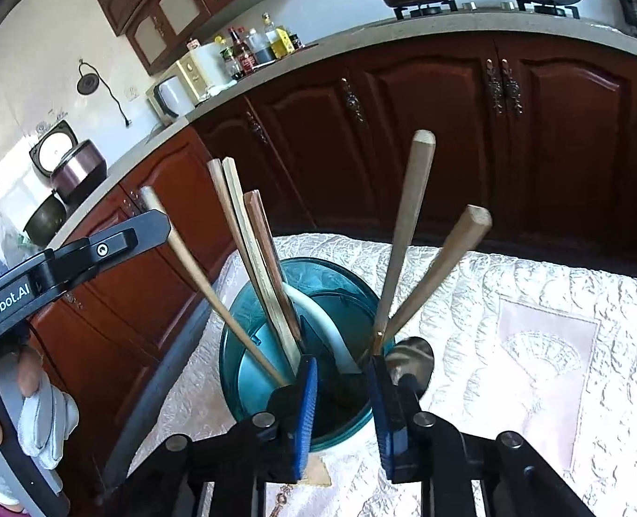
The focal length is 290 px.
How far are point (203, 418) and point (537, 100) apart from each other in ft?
2.964

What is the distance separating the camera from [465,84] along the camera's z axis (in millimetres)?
549

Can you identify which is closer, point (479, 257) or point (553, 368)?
point (553, 368)

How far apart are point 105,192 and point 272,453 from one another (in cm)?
117.5

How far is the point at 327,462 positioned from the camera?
214 mm

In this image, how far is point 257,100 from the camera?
0.892m

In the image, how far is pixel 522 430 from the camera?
0.159 m

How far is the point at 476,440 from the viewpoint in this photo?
62 mm

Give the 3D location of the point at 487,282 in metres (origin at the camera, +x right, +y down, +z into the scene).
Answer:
(0.151, 0.018, 0.225)

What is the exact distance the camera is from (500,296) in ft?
0.707

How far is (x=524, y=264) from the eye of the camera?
21.5 cm

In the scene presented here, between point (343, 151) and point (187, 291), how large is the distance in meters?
0.904

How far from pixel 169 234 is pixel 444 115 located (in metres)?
0.755

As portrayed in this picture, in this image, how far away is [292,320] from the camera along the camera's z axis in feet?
0.681

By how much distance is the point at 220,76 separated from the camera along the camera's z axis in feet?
3.807

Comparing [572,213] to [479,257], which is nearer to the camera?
[479,257]

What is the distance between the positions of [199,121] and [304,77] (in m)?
0.584

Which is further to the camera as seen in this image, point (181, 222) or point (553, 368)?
point (181, 222)

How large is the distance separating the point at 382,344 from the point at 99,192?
1.153 meters

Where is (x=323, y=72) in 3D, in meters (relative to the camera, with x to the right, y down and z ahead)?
(0.004, -0.546, 0.715)

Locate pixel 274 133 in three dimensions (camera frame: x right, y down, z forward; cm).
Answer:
(-16.6, -46.3, 98.2)

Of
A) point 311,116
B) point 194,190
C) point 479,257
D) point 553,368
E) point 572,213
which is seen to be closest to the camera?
point 553,368

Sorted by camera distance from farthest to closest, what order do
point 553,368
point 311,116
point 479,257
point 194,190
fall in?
point 194,190 > point 311,116 > point 479,257 > point 553,368
